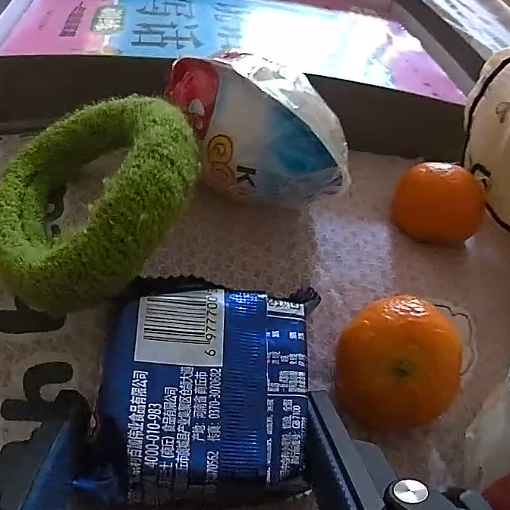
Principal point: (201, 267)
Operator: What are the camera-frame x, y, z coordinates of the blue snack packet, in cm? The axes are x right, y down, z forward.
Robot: (0.0, 3.2, 10.6)
